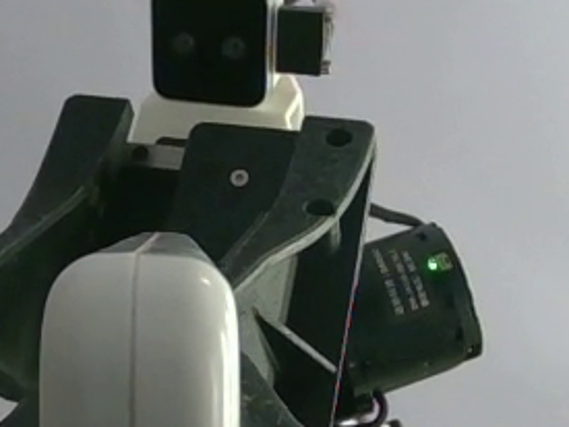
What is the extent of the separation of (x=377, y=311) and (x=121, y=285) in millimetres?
271

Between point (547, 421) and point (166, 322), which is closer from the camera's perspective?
point (166, 322)

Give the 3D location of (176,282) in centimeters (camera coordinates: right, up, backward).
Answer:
(-0.9, -0.6, -7.6)

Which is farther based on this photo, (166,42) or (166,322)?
(166,42)

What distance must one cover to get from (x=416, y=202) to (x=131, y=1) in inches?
12.95

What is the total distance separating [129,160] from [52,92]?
535 mm

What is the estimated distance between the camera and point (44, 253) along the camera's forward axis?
8.98 inches

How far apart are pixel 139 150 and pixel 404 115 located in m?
0.59

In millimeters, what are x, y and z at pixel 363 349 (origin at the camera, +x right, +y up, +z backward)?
(28, -51, -342)

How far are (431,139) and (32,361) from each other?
69.1 centimetres

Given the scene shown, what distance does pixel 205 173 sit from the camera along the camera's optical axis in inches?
11.18

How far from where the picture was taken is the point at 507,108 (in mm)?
883

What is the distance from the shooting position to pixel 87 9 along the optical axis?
2.606 feet

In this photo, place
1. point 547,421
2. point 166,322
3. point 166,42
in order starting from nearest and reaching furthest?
point 166,322 → point 166,42 → point 547,421

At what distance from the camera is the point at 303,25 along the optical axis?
31.2cm

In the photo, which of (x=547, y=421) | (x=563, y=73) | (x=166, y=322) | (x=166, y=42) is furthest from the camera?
(x=547, y=421)

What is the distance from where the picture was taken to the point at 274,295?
0.24 m

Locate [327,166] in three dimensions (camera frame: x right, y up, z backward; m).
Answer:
(0.012, 0.013, -0.263)

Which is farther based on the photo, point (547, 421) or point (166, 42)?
point (547, 421)

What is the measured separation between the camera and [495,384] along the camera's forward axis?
928mm

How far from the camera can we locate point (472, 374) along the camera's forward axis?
921mm

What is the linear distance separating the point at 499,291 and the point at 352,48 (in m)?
0.28

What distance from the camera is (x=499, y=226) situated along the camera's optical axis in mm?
901
